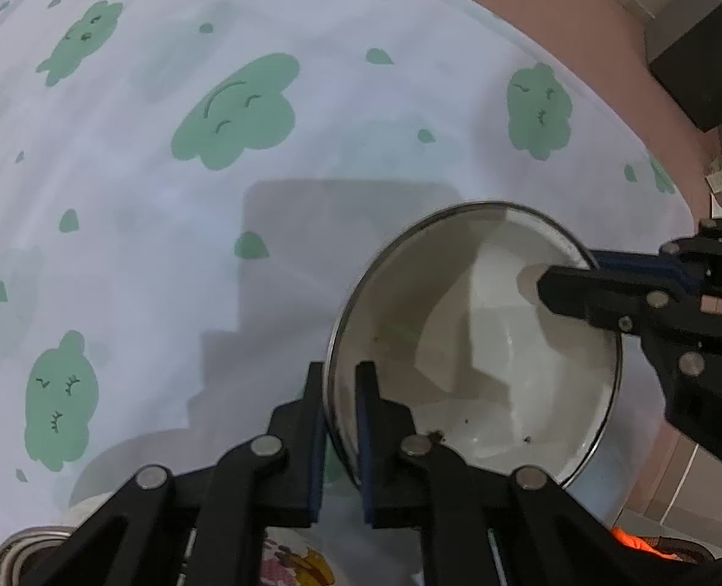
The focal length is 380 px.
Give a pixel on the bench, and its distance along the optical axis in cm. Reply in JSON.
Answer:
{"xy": [109, 182], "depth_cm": 13.3}

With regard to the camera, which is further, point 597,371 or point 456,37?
point 456,37

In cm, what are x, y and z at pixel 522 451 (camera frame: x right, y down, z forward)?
(6.9, 6.8, 13.8)

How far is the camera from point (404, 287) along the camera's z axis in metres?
0.130

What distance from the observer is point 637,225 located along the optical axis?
0.579 ft

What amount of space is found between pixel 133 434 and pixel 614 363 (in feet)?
0.636

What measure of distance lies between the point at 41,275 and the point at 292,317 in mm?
122

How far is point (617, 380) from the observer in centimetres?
11.4

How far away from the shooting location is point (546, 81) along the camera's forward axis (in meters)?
0.174

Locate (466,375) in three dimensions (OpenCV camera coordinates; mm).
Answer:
(44, 34, 147)

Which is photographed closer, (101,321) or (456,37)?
(101,321)

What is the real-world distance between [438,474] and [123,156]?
17.0 centimetres

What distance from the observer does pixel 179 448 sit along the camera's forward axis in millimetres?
130

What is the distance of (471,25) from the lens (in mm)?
170

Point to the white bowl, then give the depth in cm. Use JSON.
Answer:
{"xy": [480, 346], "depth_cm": 14.7}

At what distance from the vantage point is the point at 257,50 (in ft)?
0.487

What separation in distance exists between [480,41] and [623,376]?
203mm

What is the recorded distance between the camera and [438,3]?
16.8cm
